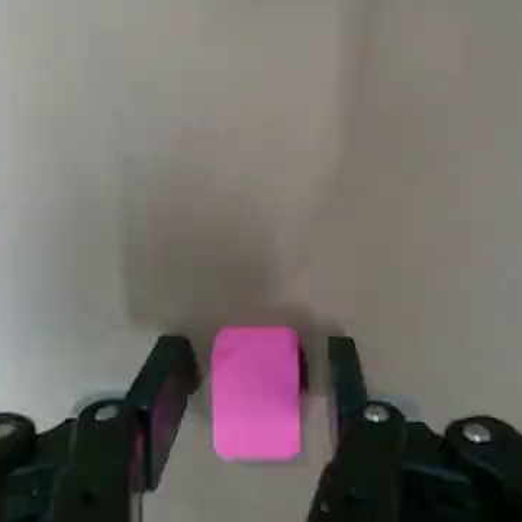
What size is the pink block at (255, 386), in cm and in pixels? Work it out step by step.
Physical size: about 3.4 cm
Opposite edges: (255, 328), (255, 458)
Size in pixels = 458 - 328 = 130 px
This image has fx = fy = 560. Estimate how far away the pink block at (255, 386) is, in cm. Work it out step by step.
Distance = focal length * physical size / size in pixels = 560 * 3.4 / 130 = 14.6 cm
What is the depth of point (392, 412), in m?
0.106
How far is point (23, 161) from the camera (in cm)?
14.9
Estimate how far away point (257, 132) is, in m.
0.147
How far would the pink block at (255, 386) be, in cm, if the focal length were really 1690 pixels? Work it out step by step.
Distance = focal length * physical size / size in pixels = 1690 * 3.4 / 130 = 44.2 cm
